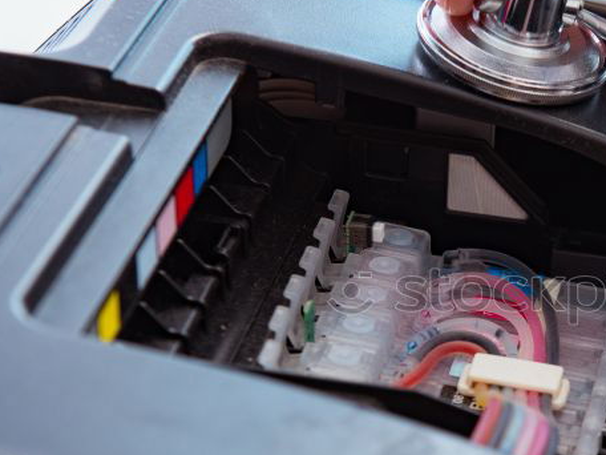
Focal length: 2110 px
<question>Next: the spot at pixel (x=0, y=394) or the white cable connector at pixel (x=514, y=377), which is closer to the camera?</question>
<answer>The spot at pixel (x=0, y=394).</answer>
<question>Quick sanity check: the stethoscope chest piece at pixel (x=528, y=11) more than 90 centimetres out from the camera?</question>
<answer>Nope.</answer>
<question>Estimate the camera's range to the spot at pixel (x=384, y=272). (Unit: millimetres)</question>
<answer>Around 532 millimetres.</answer>
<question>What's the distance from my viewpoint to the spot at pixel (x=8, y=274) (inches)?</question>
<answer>Around 17.1 inches.</answer>
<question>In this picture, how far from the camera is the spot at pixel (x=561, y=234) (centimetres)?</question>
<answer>Around 54.5 centimetres.</answer>
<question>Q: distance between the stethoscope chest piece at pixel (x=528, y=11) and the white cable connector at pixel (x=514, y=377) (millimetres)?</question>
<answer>Around 97 millimetres.</answer>
